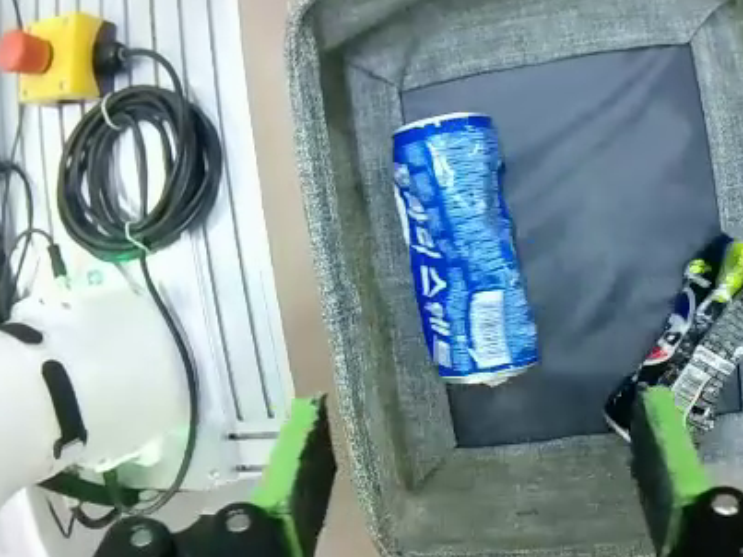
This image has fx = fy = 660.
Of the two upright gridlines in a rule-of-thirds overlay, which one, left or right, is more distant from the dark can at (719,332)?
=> Left
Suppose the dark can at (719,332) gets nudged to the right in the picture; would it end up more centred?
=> No
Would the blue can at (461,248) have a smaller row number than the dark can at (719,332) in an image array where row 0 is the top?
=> Yes
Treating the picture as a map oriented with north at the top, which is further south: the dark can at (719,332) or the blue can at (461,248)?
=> The dark can
